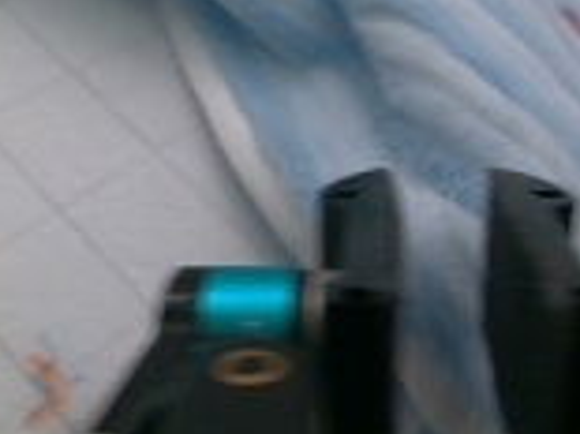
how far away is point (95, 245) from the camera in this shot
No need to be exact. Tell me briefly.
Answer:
Along the camera's viewing axis, point (95, 245) is 133 millimetres out.
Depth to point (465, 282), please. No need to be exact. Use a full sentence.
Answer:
From where the picture was taken, point (465, 282) is about 110 millimetres away.
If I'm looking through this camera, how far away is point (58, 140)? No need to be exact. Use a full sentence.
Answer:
As far as I can tell, point (58, 140) is 143 millimetres from the camera.
